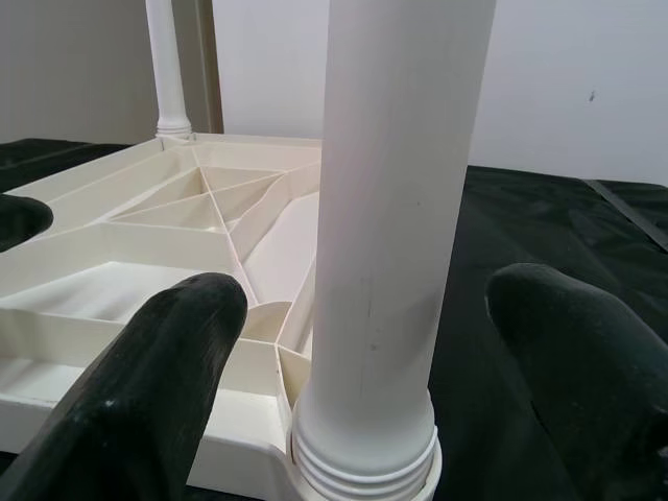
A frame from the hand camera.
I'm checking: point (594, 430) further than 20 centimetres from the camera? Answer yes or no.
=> No.
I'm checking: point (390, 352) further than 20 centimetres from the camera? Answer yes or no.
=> No.
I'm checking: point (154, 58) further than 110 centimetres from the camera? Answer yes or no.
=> No.
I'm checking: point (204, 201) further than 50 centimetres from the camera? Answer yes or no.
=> No.
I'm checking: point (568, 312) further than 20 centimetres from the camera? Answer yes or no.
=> No.
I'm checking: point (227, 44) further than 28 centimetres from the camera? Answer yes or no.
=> Yes.
